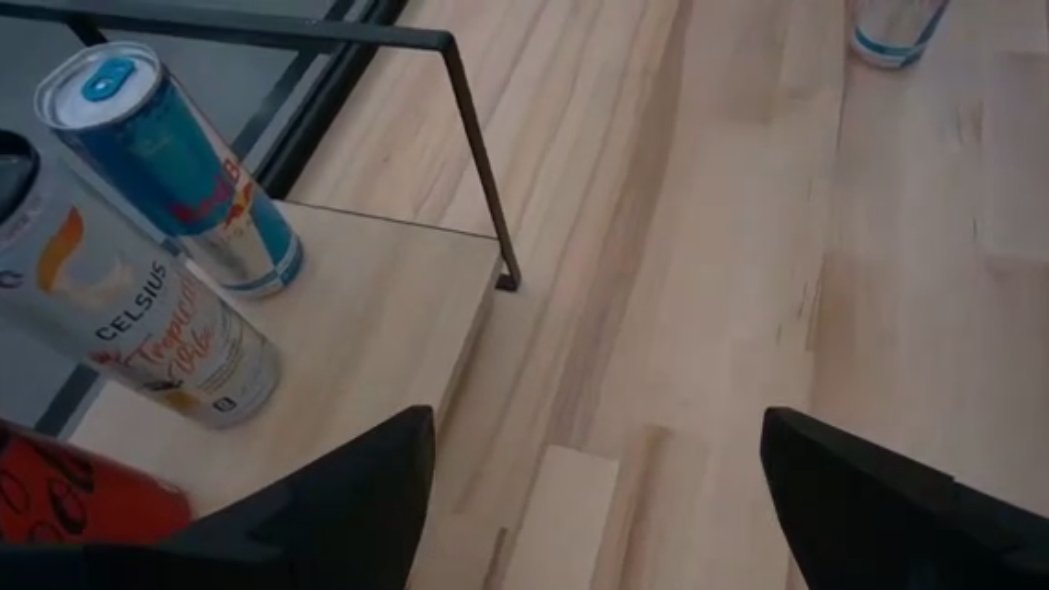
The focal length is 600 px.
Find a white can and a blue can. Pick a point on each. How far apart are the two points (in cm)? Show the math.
White can: pixel (68, 272), depth ≈ 20.5 cm
Blue can: pixel (114, 107), depth ≈ 23.9 cm
Offset in the image plane ≈ 7.1 cm
Depth offset = 23.9 − 20.5 = 3.4 cm
Total distance = √(offset in the image plane² + depth offset²) = √(7.1² + 3.4²) = 7.9 cm
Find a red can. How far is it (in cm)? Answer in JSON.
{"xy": [52, 493], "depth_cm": 21.4}
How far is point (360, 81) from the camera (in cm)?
50.5
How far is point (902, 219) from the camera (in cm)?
38.2
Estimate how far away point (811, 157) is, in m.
0.415
